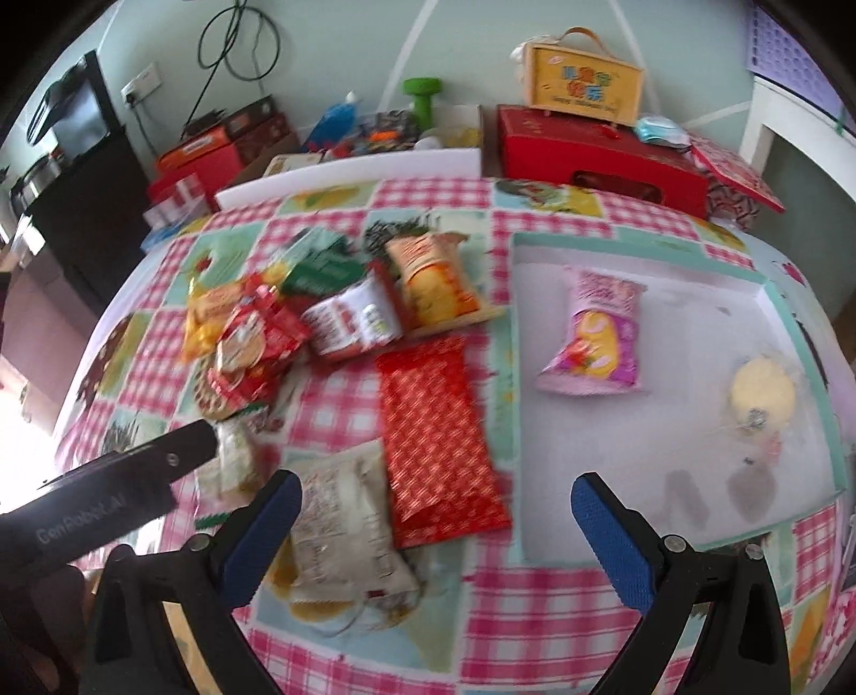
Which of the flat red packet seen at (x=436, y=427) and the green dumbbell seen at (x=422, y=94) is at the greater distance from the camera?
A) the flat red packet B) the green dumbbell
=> B) the green dumbbell
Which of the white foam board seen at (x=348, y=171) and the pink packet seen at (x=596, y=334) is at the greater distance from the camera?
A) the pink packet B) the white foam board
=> B) the white foam board
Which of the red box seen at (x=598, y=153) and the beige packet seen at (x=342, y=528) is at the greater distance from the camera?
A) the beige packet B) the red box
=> B) the red box
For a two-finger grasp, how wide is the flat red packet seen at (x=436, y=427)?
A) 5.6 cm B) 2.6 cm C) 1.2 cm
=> A) 5.6 cm
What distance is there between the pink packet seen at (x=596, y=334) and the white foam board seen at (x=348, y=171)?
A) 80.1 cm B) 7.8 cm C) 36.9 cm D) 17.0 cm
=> C) 36.9 cm
